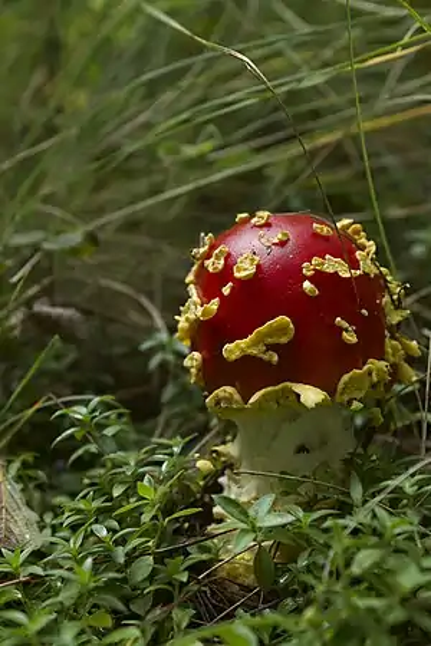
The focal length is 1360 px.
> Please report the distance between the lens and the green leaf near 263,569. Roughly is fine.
approximately 35 cm
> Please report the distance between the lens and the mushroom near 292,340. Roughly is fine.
approximately 39 cm
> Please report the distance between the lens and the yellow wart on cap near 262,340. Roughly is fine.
approximately 39 cm
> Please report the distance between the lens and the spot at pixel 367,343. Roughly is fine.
approximately 40 cm
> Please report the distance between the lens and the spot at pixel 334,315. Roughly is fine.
approximately 40 cm
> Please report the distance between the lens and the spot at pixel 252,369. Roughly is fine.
approximately 40 cm
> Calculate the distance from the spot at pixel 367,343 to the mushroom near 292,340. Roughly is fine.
approximately 2 cm
